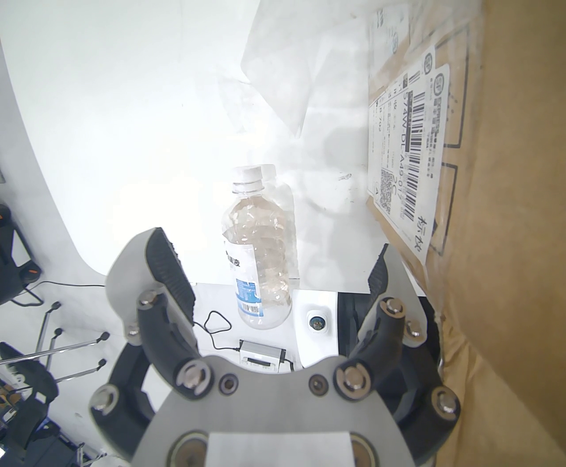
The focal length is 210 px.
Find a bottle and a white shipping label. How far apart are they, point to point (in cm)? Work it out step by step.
Bottle: pixel (254, 223), depth ≈ 21.6 cm
White shipping label: pixel (240, 255), depth ≈ 20.7 cm
Offset in the image plane ≈ 3.4 cm
Depth offset = 21.6 - 20.7 = 0.9 cm
Straight-line distance = √(offset in the image plane² + depth offset²) = √(3.4² + 0.9²) = 3.5 cm
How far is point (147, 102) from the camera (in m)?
0.225
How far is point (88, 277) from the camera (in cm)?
128.3
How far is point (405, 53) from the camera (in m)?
0.091
